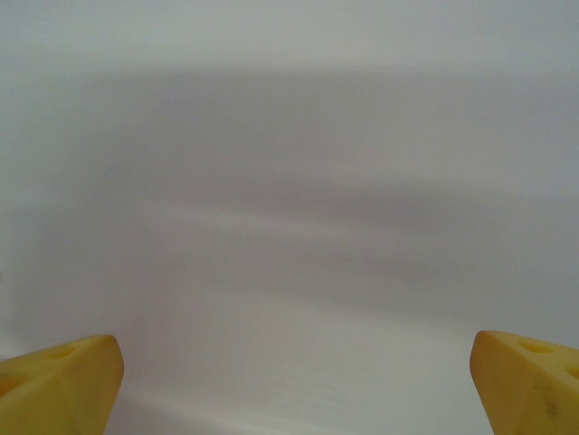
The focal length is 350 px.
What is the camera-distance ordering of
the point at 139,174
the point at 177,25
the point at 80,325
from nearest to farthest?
the point at 80,325, the point at 139,174, the point at 177,25

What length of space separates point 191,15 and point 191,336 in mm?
348

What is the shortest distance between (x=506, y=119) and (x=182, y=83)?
0.291 meters

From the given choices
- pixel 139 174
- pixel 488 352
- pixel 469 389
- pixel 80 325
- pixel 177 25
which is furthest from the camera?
pixel 177 25

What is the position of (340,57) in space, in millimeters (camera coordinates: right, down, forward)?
(46, -147, 327)

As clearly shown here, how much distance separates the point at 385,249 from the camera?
24.2cm

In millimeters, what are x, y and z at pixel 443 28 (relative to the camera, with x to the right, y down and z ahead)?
(139, -171, 319)

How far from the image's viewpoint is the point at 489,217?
0.781ft

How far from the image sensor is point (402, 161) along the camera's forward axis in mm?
269

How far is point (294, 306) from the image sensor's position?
0.238 metres

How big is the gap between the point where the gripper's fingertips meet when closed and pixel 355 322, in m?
0.142

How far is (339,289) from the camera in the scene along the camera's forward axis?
0.237 metres

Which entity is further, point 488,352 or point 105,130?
point 105,130

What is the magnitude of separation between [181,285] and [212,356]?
0.057m

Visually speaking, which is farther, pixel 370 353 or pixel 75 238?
pixel 75 238

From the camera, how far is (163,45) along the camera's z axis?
382 millimetres

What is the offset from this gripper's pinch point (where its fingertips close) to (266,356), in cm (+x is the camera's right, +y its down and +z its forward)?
(-1.7, 5.5, 13.4)

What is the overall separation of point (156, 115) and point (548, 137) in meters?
0.332

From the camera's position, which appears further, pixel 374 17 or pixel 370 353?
pixel 374 17

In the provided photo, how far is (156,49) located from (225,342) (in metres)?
0.320

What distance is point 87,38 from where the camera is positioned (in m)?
0.414

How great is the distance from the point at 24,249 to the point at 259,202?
0.688 ft

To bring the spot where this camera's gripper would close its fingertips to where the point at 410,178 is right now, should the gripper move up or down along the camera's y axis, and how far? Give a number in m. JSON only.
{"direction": "up", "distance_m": 0.064}

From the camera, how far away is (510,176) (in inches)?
9.76

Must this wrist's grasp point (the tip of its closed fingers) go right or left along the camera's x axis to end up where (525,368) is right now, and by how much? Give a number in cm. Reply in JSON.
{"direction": "right", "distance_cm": 4.9}

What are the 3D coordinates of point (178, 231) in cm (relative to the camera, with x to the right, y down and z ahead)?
(-8.9, 1.2, 28.0)

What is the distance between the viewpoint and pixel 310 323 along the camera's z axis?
23.1 cm
